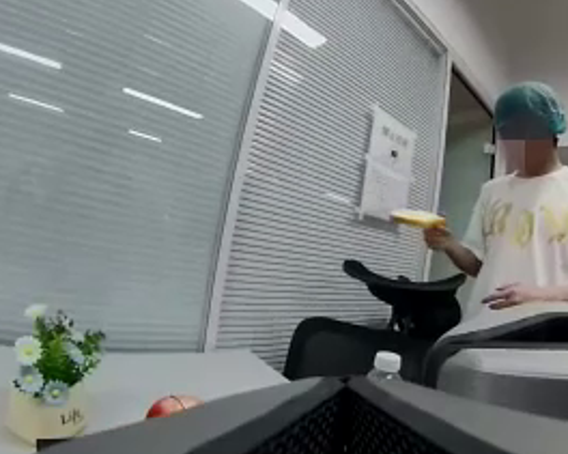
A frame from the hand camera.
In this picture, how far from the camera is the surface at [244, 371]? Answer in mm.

822

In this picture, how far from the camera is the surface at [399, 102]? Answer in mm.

1415

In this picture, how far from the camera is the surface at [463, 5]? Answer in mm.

1780

